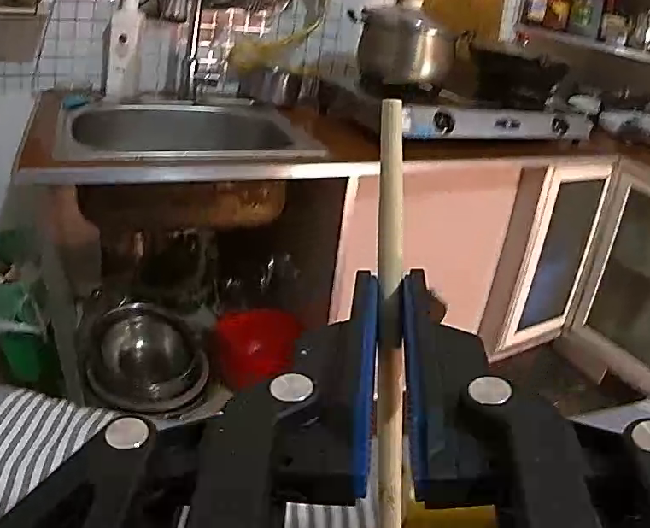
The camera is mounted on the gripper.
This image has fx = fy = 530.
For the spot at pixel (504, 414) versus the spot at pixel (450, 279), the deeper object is the spot at pixel (450, 279).
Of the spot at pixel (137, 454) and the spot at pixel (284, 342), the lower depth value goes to the spot at pixel (137, 454).
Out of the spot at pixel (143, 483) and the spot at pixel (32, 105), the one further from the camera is the spot at pixel (32, 105).
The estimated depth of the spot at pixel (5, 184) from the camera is 48.9 in.
